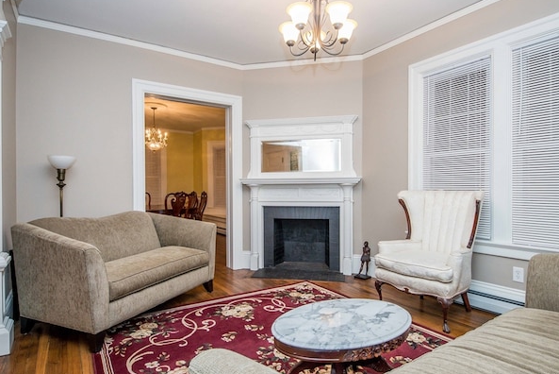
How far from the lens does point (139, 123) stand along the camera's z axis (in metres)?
3.62

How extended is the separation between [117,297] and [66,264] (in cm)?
40

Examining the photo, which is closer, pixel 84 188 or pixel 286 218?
pixel 84 188

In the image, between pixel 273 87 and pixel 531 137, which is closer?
pixel 531 137

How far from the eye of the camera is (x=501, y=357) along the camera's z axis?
1.18 m

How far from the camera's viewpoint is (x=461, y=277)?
2.57m

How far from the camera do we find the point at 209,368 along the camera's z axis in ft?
2.36

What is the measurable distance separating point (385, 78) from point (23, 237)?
373 centimetres

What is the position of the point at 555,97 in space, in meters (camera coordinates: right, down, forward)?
(2.12, -0.68, 2.56)

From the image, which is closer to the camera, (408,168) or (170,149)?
(408,168)

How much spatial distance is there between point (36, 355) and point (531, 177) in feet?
12.5

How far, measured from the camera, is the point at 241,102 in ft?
14.3

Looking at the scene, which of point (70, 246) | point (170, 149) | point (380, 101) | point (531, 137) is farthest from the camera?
point (170, 149)

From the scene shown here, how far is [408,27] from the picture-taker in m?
3.42

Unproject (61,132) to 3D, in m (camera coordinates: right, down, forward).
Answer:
(-2.13, -0.53, 3.21)

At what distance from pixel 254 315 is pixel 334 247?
1.69 metres

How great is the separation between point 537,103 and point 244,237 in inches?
132

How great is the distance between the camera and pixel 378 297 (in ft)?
10.5

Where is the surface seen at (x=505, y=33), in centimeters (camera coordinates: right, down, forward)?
(190, -128, 279)

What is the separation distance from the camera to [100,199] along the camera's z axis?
134 inches

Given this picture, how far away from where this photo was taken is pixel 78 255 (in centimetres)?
211

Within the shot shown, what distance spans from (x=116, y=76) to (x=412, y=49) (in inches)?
125

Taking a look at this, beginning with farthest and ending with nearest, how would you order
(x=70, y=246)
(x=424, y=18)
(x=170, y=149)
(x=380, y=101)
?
(x=170, y=149), (x=380, y=101), (x=424, y=18), (x=70, y=246)
